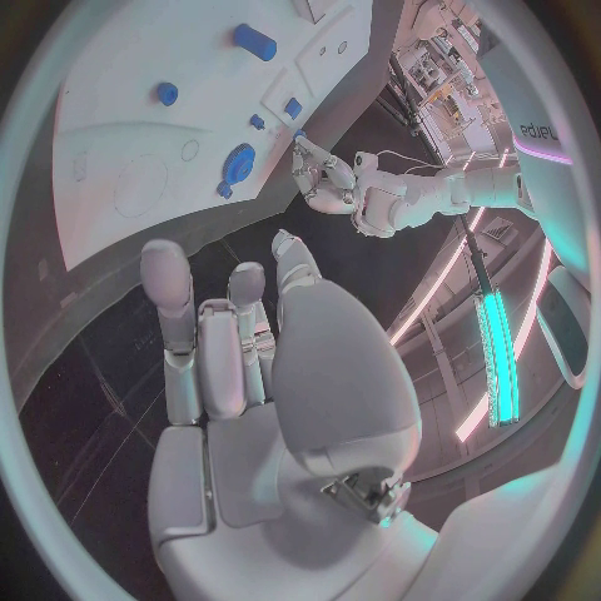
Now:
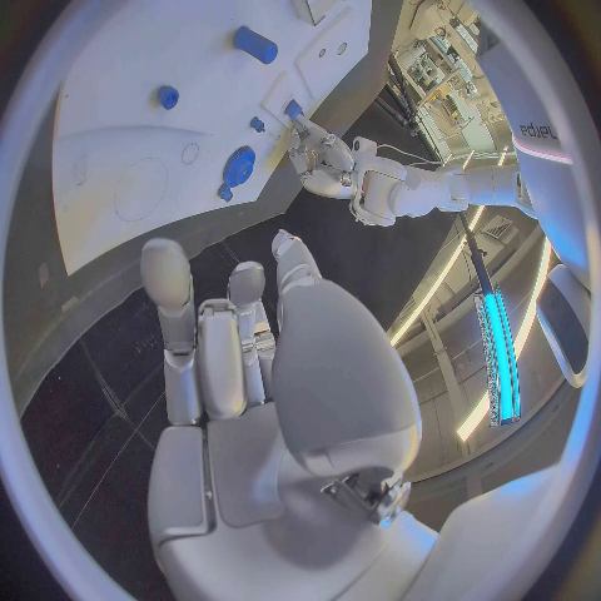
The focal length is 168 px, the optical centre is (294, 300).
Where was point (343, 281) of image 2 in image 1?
[343, 280]
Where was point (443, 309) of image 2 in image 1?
[443, 310]
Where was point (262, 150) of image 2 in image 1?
[262, 148]
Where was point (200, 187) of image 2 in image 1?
[200, 184]
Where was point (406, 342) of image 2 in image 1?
[405, 342]
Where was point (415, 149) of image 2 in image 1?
[415, 151]
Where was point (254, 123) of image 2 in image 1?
[254, 120]
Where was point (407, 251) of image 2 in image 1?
[407, 251]
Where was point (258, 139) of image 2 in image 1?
[258, 137]
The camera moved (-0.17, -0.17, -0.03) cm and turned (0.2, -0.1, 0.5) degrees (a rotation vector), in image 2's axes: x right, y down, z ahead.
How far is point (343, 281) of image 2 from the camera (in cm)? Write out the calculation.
Same point in image 1: (343, 280)
Lens distortion: small
With the camera's turn undone = (343, 280) rotated by (-0.2, 0.1, -0.5) degrees = (343, 280)
Parallax in y = 280 - 281 = -1 px, too small to triangulate
Estimated depth ≈ 104.4 cm
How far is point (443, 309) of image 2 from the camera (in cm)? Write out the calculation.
Same point in image 1: (443, 310)
Lens distortion: too large to triangulate
Estimated depth ≈ 252.4 cm
